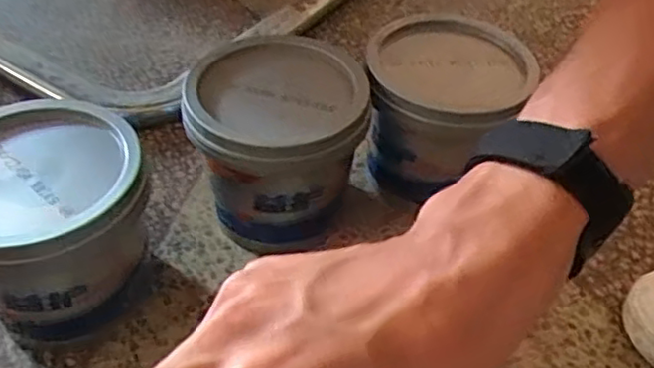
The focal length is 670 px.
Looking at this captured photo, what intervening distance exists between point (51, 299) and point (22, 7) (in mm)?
455

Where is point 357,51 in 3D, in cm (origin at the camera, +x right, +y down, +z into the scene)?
(3.2, -13.7, 69.3)

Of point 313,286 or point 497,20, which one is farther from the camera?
point 497,20

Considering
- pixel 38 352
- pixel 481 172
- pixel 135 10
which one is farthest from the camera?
pixel 135 10

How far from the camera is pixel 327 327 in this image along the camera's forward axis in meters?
0.217

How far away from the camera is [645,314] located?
1.416 ft

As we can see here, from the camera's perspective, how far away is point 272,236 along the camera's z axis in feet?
1.587

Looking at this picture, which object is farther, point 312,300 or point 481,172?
point 481,172

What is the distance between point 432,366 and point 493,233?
52 mm

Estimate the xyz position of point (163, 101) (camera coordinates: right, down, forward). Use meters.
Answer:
(-0.142, -0.072, 0.589)

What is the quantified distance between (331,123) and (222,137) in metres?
0.070

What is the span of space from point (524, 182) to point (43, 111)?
314 millimetres

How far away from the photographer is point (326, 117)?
0.437 metres

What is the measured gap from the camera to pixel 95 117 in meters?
0.426

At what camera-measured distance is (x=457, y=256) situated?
235 mm

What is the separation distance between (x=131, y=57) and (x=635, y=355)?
0.512m

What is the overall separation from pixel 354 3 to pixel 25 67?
34.4 cm

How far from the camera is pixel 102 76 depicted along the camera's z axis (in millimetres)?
636

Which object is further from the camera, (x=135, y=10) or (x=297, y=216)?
(x=135, y=10)

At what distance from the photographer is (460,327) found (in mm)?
223

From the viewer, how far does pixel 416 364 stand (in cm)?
21.8

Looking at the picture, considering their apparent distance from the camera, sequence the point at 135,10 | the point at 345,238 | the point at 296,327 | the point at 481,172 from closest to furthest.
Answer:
the point at 296,327, the point at 481,172, the point at 345,238, the point at 135,10

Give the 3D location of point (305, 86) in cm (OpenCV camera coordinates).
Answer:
(-1.5, -6.6, 45.9)
